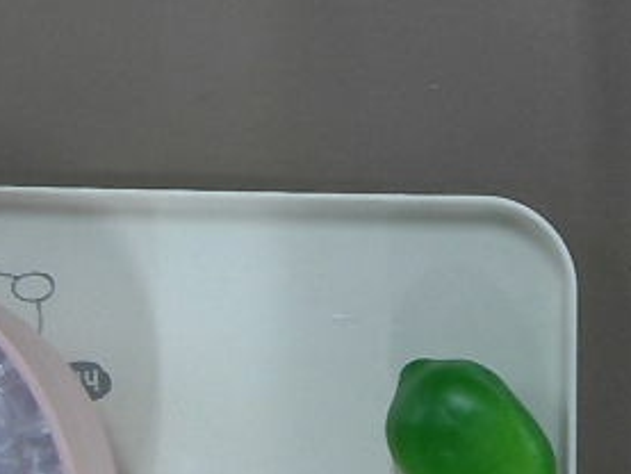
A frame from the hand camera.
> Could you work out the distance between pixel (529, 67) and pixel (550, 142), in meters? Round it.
It's about 0.03 m.
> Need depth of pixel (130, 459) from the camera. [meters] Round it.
Roughly 0.45 m from the viewpoint.
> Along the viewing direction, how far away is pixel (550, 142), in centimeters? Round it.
Maybe 40 cm.
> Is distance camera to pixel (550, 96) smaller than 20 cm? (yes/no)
no
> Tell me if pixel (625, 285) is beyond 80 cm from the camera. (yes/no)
no
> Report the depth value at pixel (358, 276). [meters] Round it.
Around 0.42 m.
